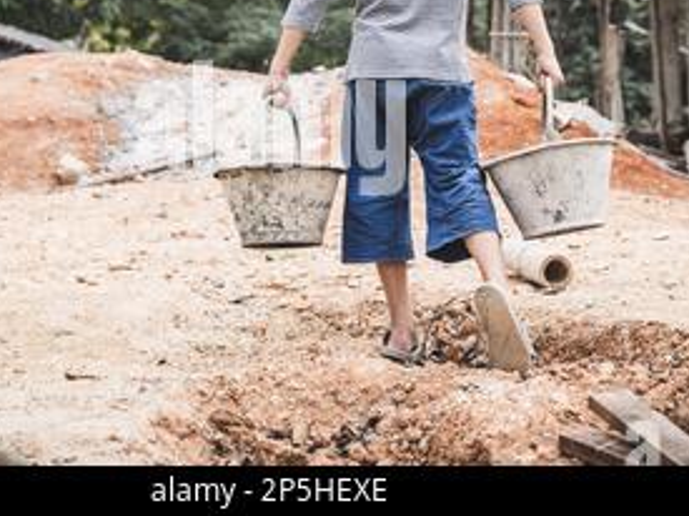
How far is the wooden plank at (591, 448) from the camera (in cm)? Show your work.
Endpoints: (558, 433), (632, 451)
True size ≈ 16.3 cm
Size in the image = √((632 − 558)² + (451 − 433)²) = 76 px
Focal length ≈ 1170 px
Depth = focal length × true size ÷ size in the image = 1170 × 16.3 ÷ 76 = 250.9 cm
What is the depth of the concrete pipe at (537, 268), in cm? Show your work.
Endpoints: (501, 248), (571, 279)
True size ≈ 28.3 cm
Size in the image = √((571 − 501)² + (279 − 248)²) = 77 px
Depth = focal length × true size ÷ size in the image = 1170 × 28.3 ÷ 77 = 430.0 cm
